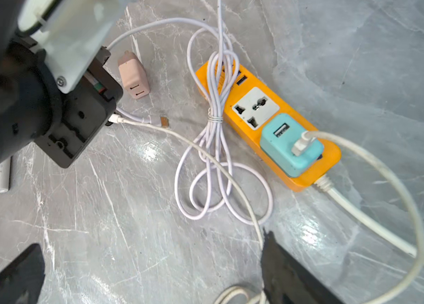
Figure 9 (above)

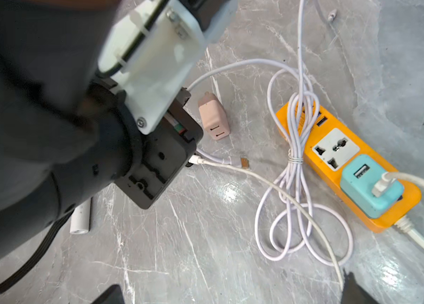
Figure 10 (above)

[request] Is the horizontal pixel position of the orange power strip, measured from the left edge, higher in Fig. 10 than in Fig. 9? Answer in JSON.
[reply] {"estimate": "yes"}
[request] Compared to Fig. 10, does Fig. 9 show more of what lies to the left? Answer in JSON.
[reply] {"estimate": "no"}
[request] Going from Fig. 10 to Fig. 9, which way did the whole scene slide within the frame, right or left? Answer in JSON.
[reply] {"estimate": "left"}
